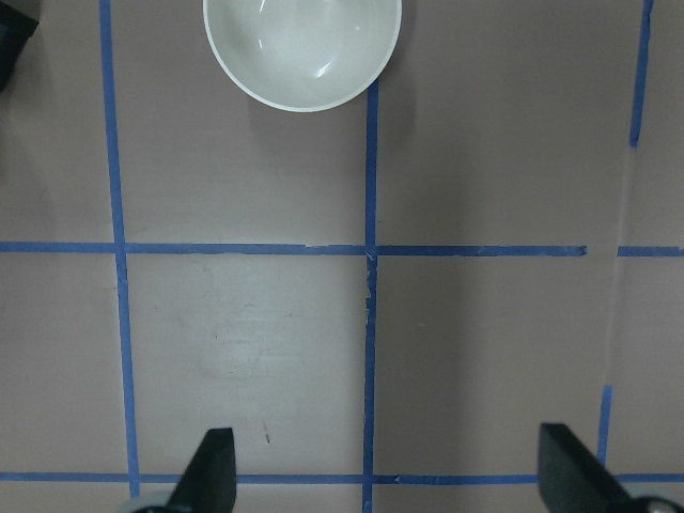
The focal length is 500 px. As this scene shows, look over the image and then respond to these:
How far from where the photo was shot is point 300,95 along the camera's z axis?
0.417 metres

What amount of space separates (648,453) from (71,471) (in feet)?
1.963

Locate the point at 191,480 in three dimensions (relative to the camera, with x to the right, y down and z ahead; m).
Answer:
(-0.036, 0.052, 0.116)

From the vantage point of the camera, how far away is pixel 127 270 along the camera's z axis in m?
0.478

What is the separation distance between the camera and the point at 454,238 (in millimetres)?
475

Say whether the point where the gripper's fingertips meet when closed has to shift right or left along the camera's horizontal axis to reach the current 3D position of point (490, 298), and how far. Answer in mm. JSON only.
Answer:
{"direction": "right", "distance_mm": 129}

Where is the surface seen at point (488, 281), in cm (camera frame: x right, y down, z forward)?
(14.0, 2.2, 48.2)

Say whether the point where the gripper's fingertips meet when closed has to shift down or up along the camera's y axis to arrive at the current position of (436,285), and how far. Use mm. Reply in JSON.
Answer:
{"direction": "up", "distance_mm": 31}

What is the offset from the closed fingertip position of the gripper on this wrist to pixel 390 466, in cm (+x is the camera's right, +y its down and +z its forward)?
(3.5, 15.8, 35.2)

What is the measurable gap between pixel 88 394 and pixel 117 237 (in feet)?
0.539

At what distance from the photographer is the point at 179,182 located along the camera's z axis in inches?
18.31

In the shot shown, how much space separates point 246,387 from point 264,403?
2.5cm

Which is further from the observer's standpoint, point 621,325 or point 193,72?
point 621,325

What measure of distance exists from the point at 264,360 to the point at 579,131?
37.1cm

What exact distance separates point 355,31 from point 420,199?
16.0cm

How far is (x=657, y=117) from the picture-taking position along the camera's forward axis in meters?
0.457

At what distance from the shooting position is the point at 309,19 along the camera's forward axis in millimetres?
440

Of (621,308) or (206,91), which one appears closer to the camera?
(206,91)

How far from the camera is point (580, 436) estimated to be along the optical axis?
50.8cm

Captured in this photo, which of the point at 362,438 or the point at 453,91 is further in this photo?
the point at 362,438

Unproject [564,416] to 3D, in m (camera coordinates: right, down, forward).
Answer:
(0.224, 0.161, 0.505)

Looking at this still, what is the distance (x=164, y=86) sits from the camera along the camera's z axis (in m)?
0.451

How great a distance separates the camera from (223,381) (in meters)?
0.497

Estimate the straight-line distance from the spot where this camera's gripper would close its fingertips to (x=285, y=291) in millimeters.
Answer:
331

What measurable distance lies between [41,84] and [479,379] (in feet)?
1.642
